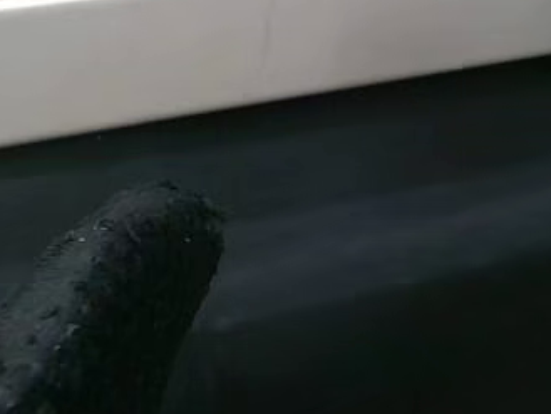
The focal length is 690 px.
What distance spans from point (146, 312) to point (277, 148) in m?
0.078

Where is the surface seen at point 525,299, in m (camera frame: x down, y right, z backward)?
(0.019, 0.051, -0.137)

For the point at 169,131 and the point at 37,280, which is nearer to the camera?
the point at 37,280

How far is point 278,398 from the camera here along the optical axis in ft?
0.430

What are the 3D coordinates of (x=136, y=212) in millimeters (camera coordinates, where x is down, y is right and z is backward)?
(0, -17, -85)

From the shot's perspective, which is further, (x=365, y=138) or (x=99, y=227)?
(x=365, y=138)

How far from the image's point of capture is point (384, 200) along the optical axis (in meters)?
0.144

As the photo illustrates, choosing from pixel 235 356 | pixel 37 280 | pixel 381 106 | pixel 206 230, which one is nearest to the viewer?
pixel 37 280

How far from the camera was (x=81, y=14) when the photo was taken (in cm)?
12.9

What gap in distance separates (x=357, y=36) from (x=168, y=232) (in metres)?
0.078

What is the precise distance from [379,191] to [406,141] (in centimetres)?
1.6

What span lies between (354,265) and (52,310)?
7.6 cm

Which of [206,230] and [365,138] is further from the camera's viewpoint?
[365,138]

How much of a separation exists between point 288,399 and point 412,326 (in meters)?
0.027

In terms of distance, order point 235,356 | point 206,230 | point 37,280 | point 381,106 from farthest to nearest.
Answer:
point 381,106 → point 235,356 → point 206,230 → point 37,280

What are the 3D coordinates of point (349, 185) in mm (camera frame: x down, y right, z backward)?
(-5, 16, -146)

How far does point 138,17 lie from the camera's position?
0.430 ft

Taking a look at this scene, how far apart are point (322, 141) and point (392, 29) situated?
0.097 feet

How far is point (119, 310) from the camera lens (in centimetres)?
7.4

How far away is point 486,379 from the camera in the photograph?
14.1cm

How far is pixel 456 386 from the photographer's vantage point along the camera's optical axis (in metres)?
0.140

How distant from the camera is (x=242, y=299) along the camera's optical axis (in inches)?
5.14

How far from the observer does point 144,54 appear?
0.446 feet
